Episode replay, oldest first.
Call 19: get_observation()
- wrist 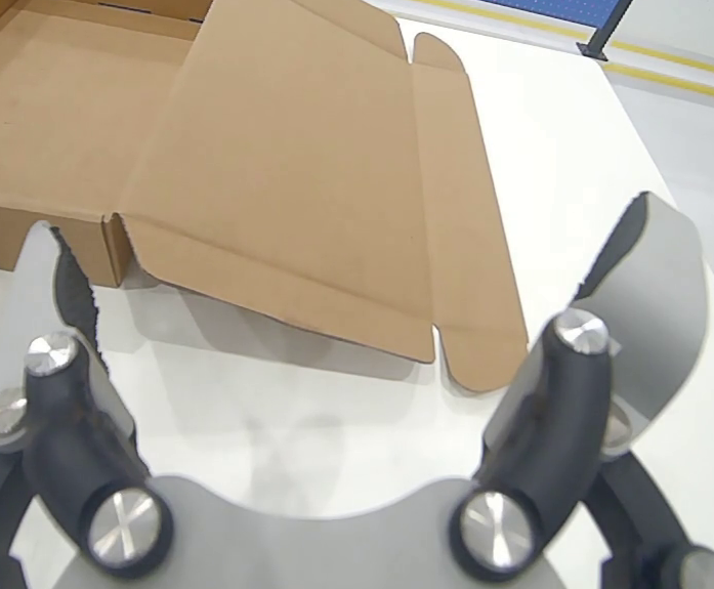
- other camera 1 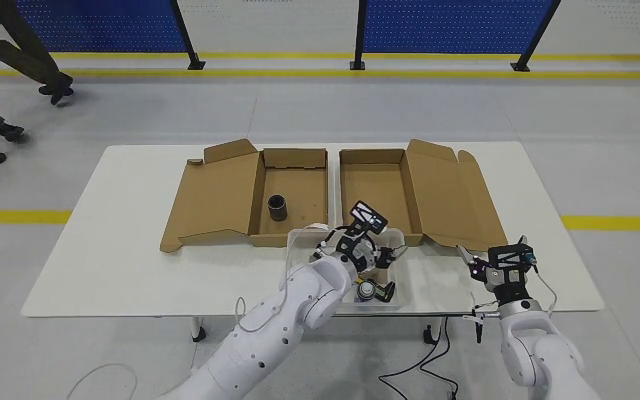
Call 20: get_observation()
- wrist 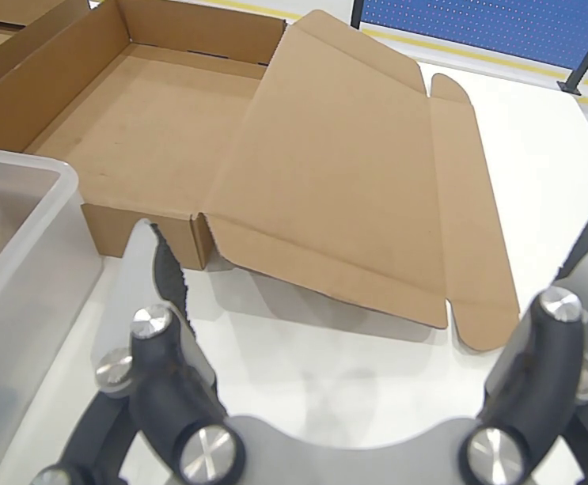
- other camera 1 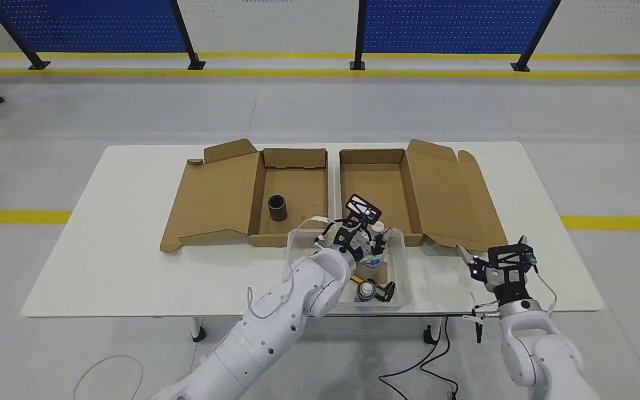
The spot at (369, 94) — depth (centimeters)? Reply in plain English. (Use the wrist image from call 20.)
Maybe 42.0 centimetres.
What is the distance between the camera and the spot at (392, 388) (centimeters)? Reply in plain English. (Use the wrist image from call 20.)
It's 26.8 centimetres away.
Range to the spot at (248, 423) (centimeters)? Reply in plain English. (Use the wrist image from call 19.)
Maybe 27.4 centimetres.
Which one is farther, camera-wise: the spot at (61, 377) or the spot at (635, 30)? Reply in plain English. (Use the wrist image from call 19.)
The spot at (635, 30) is the more distant one.
